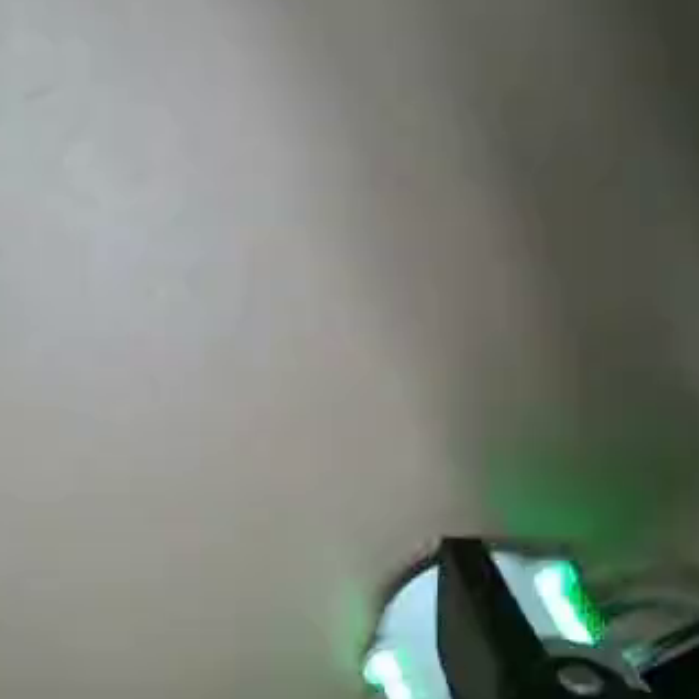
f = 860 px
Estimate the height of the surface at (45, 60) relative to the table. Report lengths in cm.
0.0 centimeters
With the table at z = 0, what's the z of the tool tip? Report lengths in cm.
39.0 centimeters
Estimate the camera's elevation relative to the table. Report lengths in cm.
51.0 centimeters
